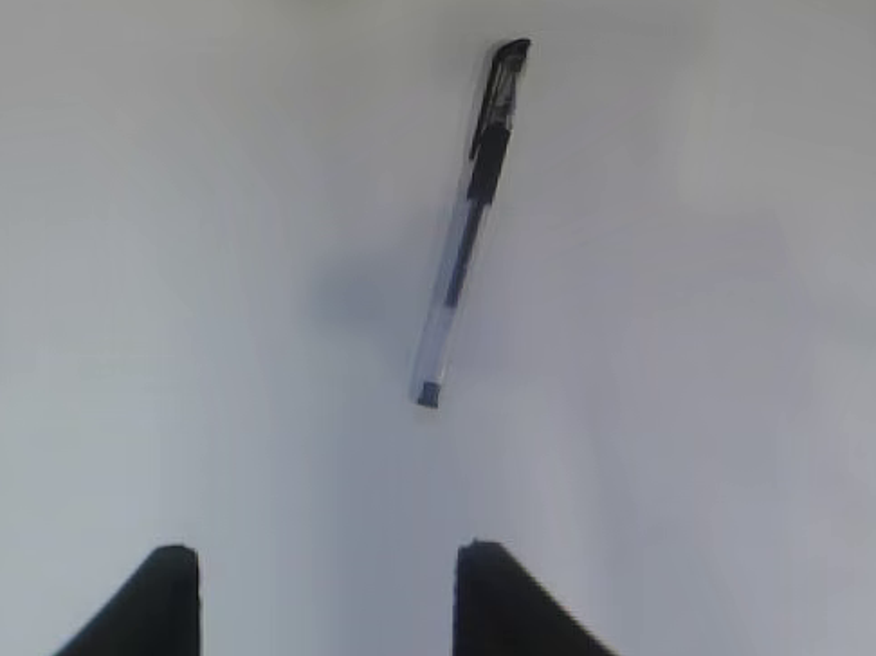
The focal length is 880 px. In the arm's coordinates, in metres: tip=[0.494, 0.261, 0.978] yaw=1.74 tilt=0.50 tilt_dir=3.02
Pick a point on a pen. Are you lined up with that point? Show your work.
Pen: at (494, 125)
Going straight down, the gripper lands at: (232, 523)
Offset right in the picture ≈ 0.097 m
Offset up in the picture ≈ 0.153 m
Picture right, in the arm's axes = (cos(yaw), sin(yaw)) = (cos(1.74), sin(1.74)) = (-0.168, 0.986)
Picture up, in the arm's axes = (-sin(yaw), cos(yaw)) = (-0.986, -0.168)
Move = offset right × picture right + offset up × picture up = 0.097 × (-0.168, 0.986) + 0.153 × (-0.986, -0.168) = (-0.167, 0.070) m
Goal = tip + move = (0.494, 0.261) + (-0.167, 0.070) = (0.327, 0.331) m
Distance to move = √((-0.167)² + 0.070²) = 0.181 m
Lined up (within 0.02 m)? 0.181 ≥ 0.02, so no
